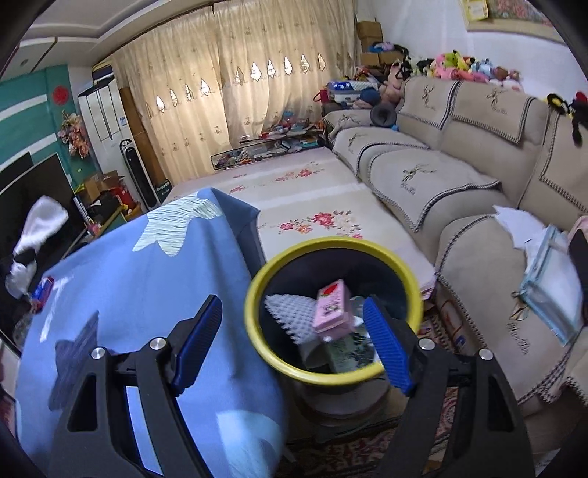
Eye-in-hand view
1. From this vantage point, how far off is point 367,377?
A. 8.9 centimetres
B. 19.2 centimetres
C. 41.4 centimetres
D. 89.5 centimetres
B
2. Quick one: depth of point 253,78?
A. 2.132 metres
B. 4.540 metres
A
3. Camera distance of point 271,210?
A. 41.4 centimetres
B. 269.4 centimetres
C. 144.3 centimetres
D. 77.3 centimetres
C
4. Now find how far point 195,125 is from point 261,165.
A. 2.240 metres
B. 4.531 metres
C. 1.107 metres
C
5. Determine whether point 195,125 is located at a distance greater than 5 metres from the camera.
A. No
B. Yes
A
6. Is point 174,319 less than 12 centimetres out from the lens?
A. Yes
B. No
B
